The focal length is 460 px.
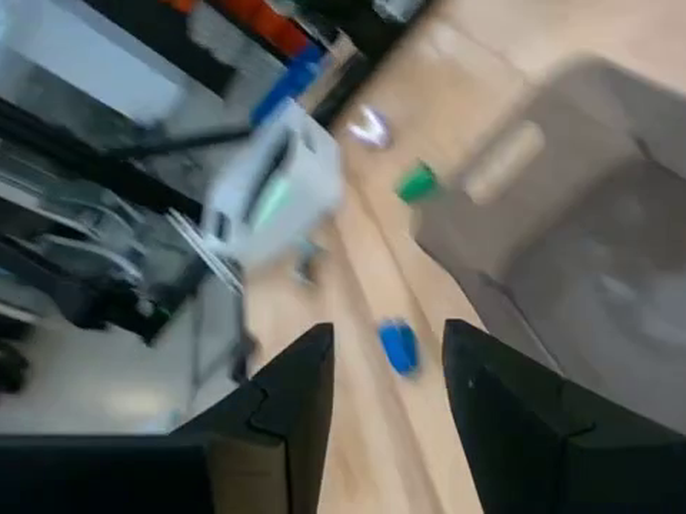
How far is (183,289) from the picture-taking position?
0.788 meters

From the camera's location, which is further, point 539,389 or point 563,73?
point 563,73

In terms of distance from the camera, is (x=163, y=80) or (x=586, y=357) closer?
(x=586, y=357)

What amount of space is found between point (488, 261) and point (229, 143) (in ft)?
1.427

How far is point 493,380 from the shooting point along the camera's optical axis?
0.077 m

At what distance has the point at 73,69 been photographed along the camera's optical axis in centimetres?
412.3

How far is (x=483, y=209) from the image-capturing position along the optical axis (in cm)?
30.1

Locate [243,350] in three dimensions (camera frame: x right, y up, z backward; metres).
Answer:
(-0.120, -0.113, -0.556)

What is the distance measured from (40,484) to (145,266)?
12.342 ft

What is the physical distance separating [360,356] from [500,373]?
334 millimetres

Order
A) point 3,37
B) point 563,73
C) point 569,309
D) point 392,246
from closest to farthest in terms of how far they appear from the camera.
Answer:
point 563,73 < point 569,309 < point 392,246 < point 3,37

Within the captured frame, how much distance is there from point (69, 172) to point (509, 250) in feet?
1.869

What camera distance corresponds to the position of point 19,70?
4.033 metres

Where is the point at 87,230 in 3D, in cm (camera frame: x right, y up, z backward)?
(-191.5, 19.8, -344.1)

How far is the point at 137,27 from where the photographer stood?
12.050 feet

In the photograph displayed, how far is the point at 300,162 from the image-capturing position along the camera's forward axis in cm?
51.0

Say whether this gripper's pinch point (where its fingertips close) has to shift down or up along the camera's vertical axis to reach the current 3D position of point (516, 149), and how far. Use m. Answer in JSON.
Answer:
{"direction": "up", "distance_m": 0.086}

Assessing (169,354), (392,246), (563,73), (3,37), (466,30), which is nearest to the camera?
(563,73)

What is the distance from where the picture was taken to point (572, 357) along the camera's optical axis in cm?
26.4

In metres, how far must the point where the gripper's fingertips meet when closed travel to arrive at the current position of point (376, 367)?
0.283

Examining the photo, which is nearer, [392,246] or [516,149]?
[516,149]

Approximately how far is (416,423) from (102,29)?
474.7cm

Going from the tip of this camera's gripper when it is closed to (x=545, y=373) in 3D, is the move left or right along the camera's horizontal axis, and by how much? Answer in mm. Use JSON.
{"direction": "right", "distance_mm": 23}

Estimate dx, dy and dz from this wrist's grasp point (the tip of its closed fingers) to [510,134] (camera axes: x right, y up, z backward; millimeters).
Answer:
(90, 92, -166)

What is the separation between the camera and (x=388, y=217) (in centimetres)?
46.3

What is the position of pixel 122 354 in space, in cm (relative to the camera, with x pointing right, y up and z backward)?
(-160.3, -71.2, -332.4)

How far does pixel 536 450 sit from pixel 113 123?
510.3 cm
